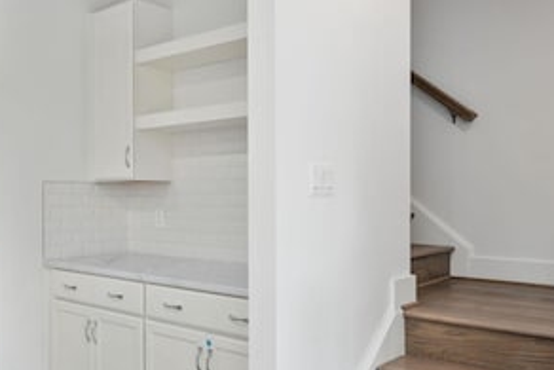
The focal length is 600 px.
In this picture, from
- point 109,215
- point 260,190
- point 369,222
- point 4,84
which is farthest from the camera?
point 109,215

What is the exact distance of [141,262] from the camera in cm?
347

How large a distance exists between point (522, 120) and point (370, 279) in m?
1.67

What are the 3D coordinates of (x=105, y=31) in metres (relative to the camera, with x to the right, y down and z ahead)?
(-1.07, -0.96, 3.60)

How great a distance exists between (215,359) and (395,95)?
1426 millimetres

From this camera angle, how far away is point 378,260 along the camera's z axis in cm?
261

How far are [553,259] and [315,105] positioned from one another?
203 centimetres

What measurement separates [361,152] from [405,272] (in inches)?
26.4

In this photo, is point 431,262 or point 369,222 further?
point 431,262

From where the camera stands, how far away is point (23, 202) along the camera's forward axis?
3.38 metres

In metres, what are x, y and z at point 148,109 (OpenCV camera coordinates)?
(-0.79, -0.47, 3.58)

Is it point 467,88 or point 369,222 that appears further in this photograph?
point 467,88

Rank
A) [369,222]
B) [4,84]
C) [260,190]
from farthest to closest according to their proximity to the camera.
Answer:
[4,84] → [369,222] → [260,190]

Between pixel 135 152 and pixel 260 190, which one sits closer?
pixel 260 190

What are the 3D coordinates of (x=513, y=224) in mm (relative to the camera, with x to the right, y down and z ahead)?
(1352, 224, 3646)

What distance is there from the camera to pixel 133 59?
3458 millimetres

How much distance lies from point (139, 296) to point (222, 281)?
0.53 m

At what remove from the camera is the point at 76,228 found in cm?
368

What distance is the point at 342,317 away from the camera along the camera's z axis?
235 cm

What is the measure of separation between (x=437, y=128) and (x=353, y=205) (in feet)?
5.69

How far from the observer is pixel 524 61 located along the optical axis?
3.59m

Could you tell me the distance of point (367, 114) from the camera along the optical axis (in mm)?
2516

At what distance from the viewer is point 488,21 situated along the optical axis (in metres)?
3.71
